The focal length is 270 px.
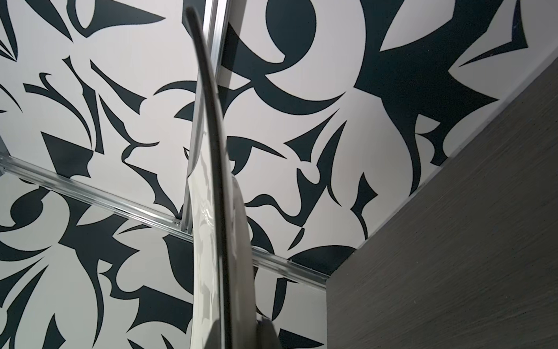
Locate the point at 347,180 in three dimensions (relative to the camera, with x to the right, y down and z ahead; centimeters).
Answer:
(13.1, 1.2, 55.2)

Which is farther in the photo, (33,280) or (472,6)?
(33,280)

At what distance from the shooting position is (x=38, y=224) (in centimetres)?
58.2

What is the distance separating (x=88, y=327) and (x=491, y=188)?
724 millimetres

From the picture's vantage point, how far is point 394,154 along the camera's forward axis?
0.50 meters

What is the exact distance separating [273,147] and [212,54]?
20.0 cm

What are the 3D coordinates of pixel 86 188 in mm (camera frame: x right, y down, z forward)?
(-537, 35, 668)

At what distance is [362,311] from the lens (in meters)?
0.52

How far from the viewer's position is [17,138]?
0.59m

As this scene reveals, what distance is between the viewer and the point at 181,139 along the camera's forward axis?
1.753 feet

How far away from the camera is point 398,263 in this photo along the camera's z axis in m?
0.48

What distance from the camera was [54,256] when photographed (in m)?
0.55

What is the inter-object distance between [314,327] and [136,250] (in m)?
0.49

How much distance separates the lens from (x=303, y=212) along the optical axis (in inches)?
24.66

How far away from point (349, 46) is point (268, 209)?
0.36 meters

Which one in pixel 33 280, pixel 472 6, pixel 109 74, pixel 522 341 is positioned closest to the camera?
pixel 522 341

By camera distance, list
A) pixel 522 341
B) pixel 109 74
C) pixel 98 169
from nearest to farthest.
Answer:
pixel 522 341, pixel 109 74, pixel 98 169

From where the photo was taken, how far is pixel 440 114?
44.8cm

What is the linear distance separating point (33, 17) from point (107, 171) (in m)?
0.33

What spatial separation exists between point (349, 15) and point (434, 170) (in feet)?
0.95

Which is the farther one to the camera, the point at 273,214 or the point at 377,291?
the point at 273,214

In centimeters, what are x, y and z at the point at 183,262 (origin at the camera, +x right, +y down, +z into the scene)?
(-25.3, 21.6, 66.2)

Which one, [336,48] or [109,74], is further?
[109,74]
